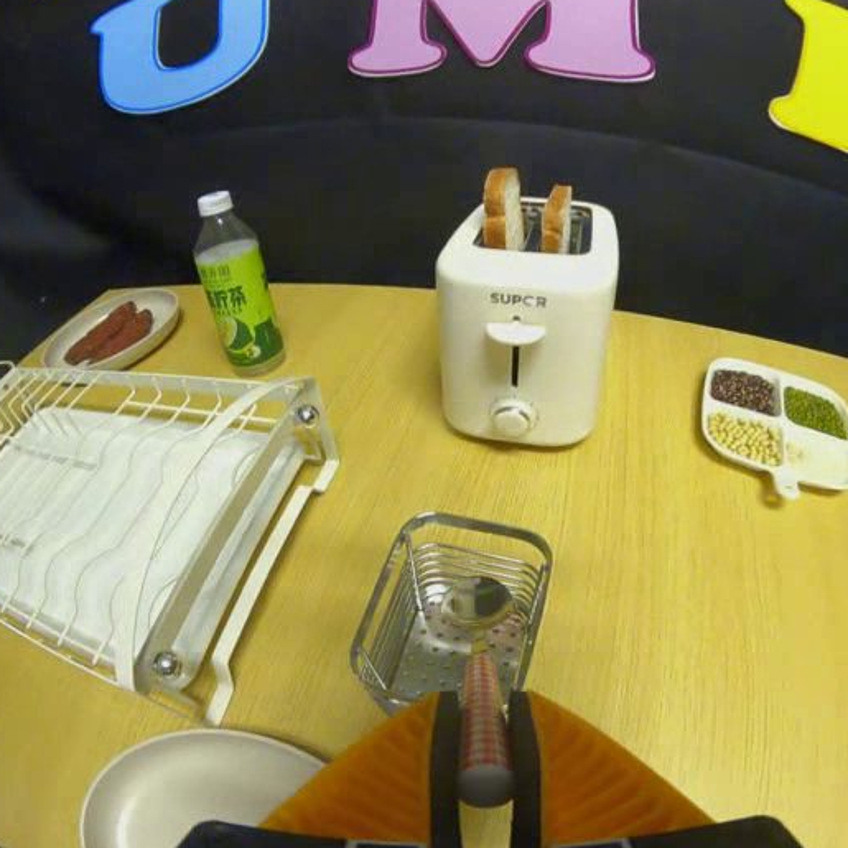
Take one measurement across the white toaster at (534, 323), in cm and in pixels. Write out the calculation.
Physical span ≈ 11.4 cm
Endpoints: (440, 323), (608, 323)
Apparent span = 608 − 440 = 168 px
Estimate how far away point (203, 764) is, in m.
0.231
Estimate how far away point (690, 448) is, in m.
0.430
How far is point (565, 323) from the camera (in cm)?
33.0
